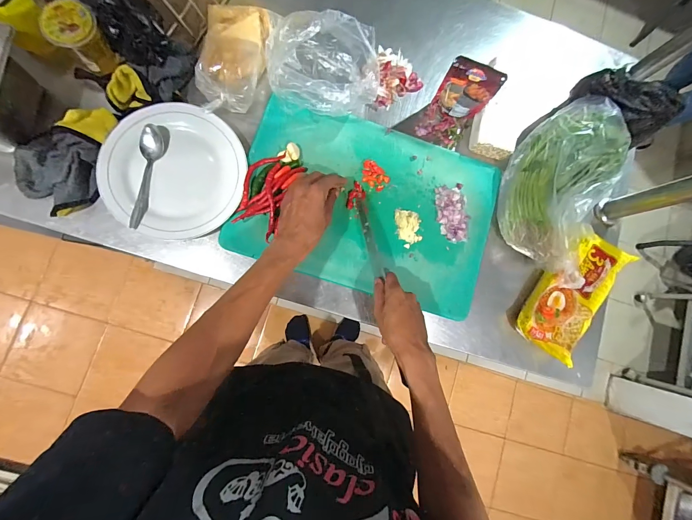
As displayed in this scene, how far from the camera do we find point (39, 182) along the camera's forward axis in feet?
1.610

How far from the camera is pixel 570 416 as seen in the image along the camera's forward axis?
1465 millimetres

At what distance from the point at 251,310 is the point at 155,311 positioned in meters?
1.116

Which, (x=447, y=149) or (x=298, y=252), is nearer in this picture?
(x=298, y=252)

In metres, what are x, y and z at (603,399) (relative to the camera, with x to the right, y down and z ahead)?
(1.231, 0.667, 1.495)

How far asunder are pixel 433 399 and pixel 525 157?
0.441 m

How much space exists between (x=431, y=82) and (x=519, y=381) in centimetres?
140.0

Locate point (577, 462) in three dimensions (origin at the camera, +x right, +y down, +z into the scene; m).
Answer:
(1.073, 0.938, 1.451)

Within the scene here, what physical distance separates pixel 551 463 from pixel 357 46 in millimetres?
1844

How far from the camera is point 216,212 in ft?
1.712

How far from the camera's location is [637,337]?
60.97 inches

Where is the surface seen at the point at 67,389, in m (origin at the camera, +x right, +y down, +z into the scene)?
(-1.161, 0.538, 1.303)

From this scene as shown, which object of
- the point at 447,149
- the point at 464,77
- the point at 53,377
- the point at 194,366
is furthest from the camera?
the point at 53,377

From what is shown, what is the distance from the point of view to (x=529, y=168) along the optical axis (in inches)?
21.68

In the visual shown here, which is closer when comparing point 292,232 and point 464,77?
point 292,232

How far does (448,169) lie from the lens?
574 millimetres

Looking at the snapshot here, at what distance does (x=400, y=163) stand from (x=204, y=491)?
522 millimetres

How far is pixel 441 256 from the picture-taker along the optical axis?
0.553m

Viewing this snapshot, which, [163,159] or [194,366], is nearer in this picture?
[194,366]

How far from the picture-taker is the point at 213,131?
1.728 ft

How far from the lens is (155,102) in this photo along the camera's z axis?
0.509 m

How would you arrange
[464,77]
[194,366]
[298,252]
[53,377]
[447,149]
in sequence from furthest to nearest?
[53,377] → [447,149] → [464,77] → [298,252] → [194,366]

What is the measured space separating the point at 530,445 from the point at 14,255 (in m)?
2.360
